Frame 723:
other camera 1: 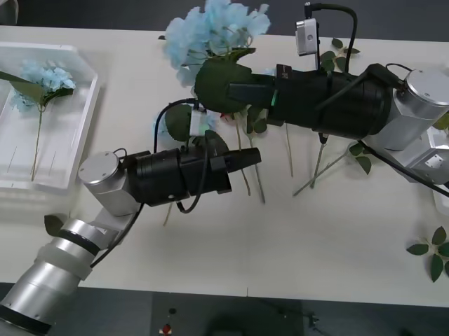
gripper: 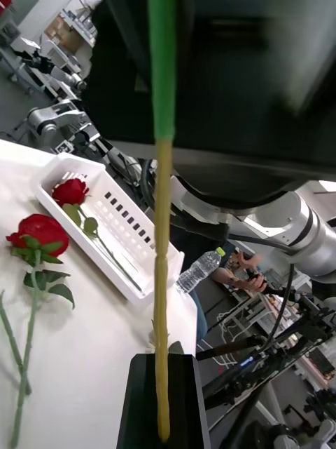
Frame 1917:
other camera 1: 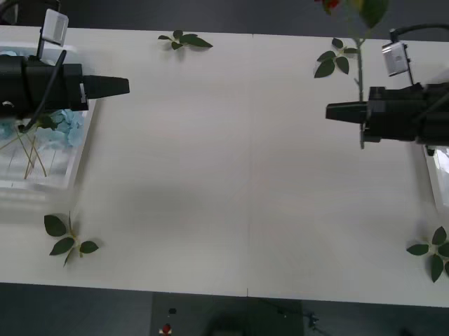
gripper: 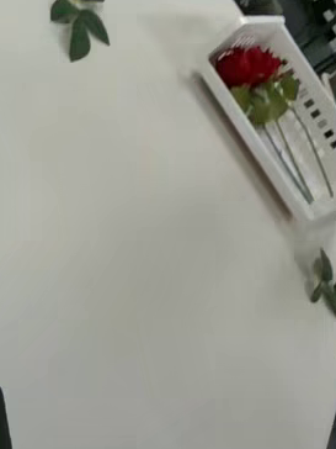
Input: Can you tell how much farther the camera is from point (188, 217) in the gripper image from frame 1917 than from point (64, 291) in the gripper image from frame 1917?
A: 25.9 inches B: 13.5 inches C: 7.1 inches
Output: C
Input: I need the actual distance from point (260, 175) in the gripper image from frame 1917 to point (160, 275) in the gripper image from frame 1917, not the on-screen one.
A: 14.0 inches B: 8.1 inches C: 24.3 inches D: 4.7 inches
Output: A
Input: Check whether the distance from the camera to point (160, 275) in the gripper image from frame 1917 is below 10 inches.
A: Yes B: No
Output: B
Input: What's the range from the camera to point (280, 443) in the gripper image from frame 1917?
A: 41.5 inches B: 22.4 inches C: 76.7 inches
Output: B
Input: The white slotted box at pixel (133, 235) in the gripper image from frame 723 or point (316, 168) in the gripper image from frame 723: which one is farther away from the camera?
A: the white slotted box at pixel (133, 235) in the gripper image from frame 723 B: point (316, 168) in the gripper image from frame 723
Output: A
